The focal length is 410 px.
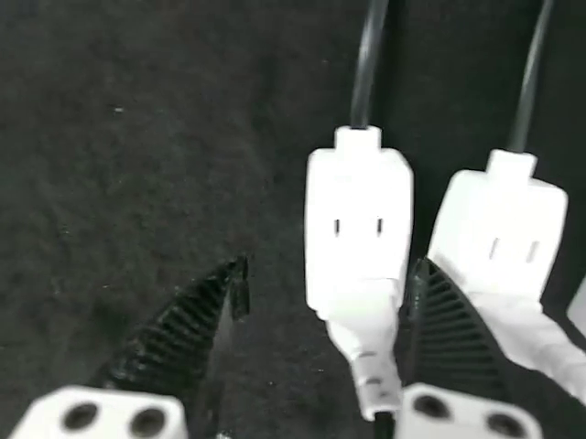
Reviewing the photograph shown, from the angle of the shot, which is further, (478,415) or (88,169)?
(88,169)

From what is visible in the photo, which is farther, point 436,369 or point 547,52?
point 547,52

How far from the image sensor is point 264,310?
0.499 ft

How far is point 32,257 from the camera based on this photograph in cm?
14.8

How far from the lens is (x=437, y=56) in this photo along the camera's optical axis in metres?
0.114

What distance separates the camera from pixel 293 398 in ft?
0.551

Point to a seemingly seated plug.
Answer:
[361, 334]

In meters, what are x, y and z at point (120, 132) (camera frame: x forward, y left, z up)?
(0.128, 0.051, 0.025)

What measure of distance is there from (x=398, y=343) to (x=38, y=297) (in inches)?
5.30

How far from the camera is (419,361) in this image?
0.089 metres

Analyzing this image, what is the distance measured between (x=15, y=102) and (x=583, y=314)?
0.194 m

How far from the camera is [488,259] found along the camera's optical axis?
0.403 ft

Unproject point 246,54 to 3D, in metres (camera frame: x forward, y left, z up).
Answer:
(0.116, 0.012, 0.044)

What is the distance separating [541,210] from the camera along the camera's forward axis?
0.116 meters

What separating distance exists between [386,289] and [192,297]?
5.4 centimetres

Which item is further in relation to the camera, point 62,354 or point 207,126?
point 62,354

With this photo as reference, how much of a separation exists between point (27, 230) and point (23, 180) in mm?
19

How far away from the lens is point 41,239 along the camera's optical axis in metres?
0.145
